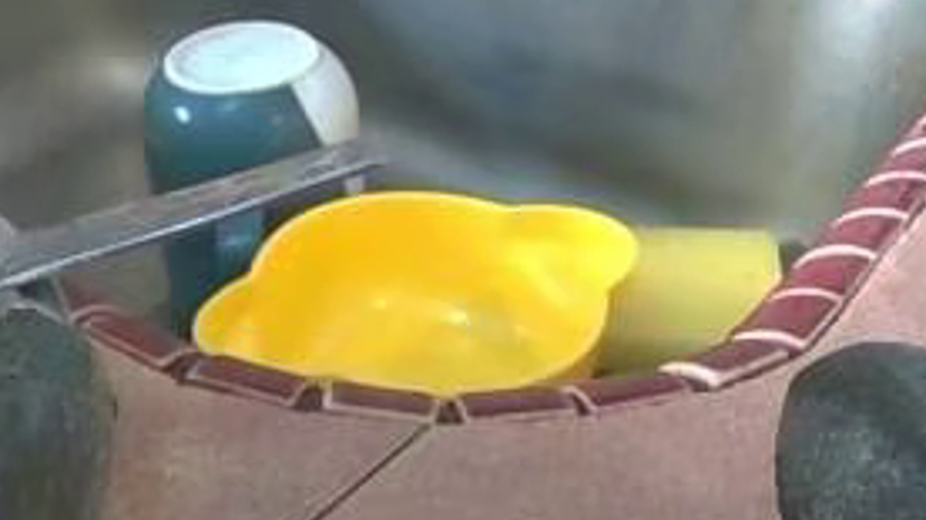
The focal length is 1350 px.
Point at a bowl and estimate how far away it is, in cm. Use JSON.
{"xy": [437, 293], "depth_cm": 45.2}
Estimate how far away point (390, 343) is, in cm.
44.5
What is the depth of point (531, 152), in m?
0.550
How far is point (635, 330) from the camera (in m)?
0.463
